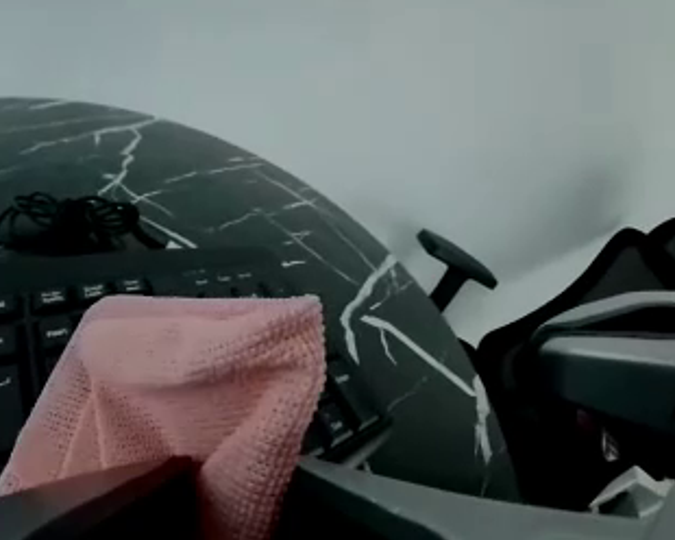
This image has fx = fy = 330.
<question>Say which is nearer to the lens: the point at 29,186 or the pink cloth seen at 179,390.</question>
<answer>the pink cloth seen at 179,390</answer>
<question>I need the actual distance from the pink cloth seen at 179,390 to the point at 22,412, not the on-screen one. (Unit: cm)</question>
<answer>6.4cm</answer>
<question>Distance of the point at 212,371 from the lens (cm)?</question>
<answer>7.8cm</answer>
<question>Tell me the distance from the viewpoint to the point at 460,504. (Unit: cm)</question>
<answer>6.3cm</answer>
<question>If you stretched a string from the point at 460,504 straight to the point at 247,532, how long would it be (cm)?</question>
<answer>5.7cm</answer>
<question>How far into the scene is the point at 247,532, counting from the camera (cm)?</question>
<answer>7.4cm</answer>
